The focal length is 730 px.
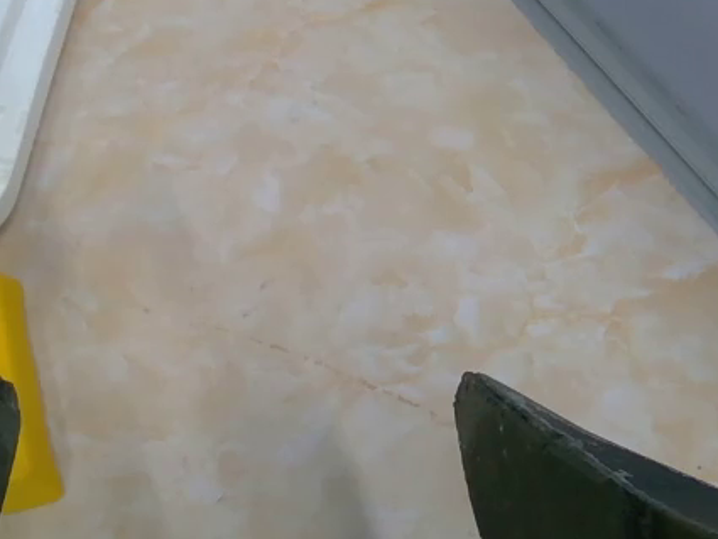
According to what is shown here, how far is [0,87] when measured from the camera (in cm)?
27.3

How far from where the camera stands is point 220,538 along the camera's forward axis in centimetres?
19.6

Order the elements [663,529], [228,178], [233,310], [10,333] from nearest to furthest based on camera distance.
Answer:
[663,529]
[10,333]
[233,310]
[228,178]

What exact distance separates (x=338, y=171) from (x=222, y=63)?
76 mm

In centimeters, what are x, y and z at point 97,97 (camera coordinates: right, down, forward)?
(-10.6, -7.0, 28.6)

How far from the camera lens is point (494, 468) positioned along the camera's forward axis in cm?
13.2

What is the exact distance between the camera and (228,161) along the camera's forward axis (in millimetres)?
274

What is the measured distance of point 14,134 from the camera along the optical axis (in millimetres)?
259

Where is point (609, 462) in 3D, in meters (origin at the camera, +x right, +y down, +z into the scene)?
(0.034, 0.026, 0.105)

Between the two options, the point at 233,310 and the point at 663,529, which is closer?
the point at 663,529

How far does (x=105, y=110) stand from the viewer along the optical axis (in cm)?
28.2

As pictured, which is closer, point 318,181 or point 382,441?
point 382,441

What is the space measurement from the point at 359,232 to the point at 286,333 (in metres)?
0.048

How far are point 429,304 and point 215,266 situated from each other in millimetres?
73

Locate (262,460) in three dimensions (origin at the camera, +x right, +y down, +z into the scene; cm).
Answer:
(-2.8, 5.6, 21.0)

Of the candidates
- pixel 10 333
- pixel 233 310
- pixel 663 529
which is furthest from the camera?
pixel 233 310

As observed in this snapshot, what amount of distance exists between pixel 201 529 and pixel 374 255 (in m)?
0.108

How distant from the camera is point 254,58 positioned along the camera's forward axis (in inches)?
12.10

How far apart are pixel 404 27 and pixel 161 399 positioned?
19.8 centimetres

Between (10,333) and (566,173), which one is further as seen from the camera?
(566,173)

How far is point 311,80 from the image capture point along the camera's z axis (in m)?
0.303

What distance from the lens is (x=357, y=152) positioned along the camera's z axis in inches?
11.13

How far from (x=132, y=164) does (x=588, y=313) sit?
0.170 meters
